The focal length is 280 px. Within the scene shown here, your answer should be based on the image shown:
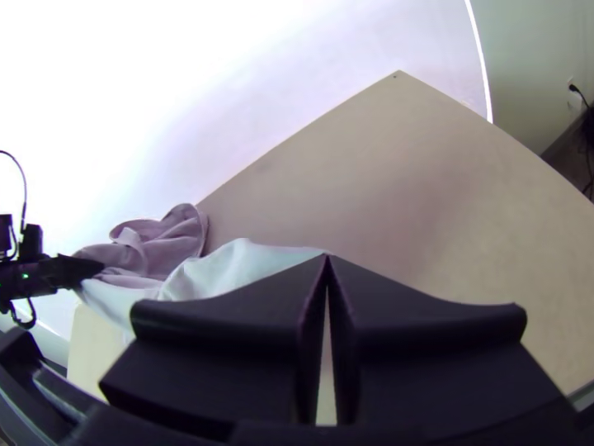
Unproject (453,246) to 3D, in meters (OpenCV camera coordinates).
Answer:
(0.148, 0.026, 0.243)

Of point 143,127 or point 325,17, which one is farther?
point 143,127

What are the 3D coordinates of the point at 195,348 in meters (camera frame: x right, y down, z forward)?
(-0.017, 0.021, 0.042)

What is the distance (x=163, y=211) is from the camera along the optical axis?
60.4 cm

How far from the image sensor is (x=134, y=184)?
0.547 metres

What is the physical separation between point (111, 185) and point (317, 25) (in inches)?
21.25

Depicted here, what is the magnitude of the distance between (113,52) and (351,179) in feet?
1.570

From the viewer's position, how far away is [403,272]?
260mm

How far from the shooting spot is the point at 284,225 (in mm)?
393

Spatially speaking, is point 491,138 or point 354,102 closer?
point 491,138

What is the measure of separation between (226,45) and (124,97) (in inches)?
8.59

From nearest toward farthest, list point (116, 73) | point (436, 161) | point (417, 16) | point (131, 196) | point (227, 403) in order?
point (227, 403), point (436, 161), point (116, 73), point (417, 16), point (131, 196)

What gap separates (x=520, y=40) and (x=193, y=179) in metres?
0.967

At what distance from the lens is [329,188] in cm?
38.2

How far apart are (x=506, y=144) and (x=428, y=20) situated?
385 mm

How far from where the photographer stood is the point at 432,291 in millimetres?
234

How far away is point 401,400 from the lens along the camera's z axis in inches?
1.25

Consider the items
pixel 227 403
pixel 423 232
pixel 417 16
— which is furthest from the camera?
pixel 417 16

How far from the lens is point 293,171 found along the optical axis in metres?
0.451

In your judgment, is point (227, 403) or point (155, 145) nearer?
point (227, 403)

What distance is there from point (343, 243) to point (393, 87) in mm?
303

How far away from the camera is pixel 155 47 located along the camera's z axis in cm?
38.3

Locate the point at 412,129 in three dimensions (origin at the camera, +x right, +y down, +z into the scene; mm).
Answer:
(159, -129, 355)
